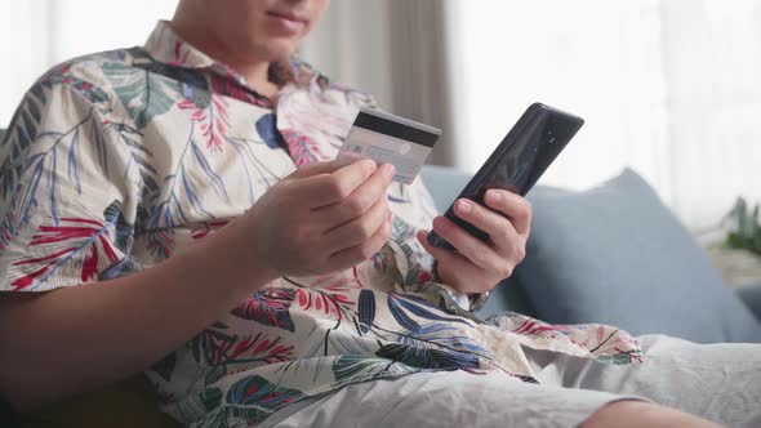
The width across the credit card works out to 0.074 metres.
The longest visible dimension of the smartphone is 0.173 metres.
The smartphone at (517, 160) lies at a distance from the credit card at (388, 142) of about 0.144 metres.
